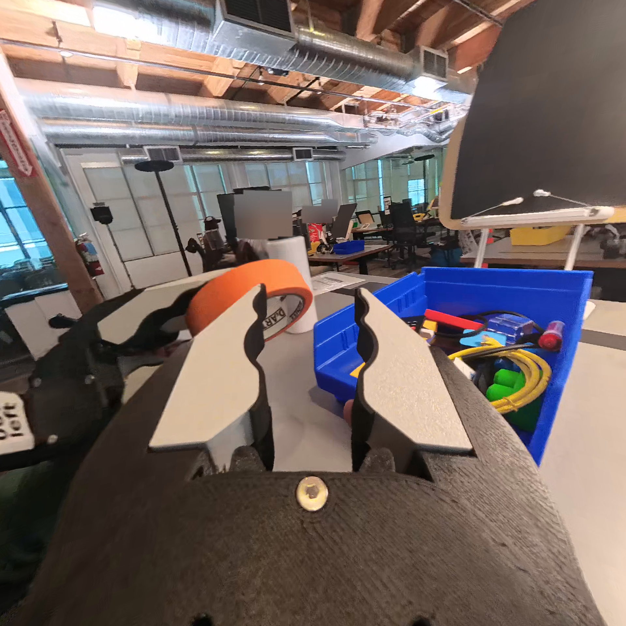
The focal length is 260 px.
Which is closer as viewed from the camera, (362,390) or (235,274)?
(362,390)

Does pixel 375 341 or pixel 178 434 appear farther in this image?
pixel 375 341

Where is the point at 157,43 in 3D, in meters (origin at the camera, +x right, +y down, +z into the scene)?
(-1.261, -2.194, 2.136)

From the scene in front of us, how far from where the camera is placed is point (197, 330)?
170 millimetres

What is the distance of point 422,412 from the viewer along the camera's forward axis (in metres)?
0.071

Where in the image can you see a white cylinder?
(294, 257)

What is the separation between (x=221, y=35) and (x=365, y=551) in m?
3.204

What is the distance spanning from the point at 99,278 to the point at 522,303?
5687 mm

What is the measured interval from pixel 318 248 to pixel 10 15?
3866mm

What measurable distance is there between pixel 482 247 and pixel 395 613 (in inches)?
25.68

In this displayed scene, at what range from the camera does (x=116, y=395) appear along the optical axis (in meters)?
0.168

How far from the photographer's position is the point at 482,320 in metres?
0.402

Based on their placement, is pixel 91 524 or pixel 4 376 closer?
pixel 91 524

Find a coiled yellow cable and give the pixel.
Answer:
(518,372)

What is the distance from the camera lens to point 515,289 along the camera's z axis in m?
0.378

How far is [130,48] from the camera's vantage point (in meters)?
3.003

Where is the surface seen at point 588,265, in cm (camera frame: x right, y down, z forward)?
(127.8, -21.9, 122.0)

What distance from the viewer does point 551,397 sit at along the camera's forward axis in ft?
0.517

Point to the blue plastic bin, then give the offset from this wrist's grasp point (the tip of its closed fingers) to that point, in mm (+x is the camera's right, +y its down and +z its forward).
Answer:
[474,288], offset (257, -25, 263)

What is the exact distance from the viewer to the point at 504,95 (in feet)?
1.620
